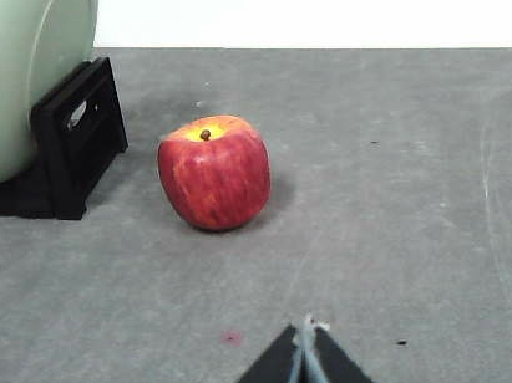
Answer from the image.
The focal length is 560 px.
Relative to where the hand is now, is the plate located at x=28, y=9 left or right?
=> left
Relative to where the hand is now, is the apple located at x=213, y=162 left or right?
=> left
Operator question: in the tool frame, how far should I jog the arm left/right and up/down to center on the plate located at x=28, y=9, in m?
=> left by 0.158 metres, up by 0.073 metres
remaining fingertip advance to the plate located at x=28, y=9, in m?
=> about 0.227 metres
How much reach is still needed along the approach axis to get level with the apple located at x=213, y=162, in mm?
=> about 219 millimetres
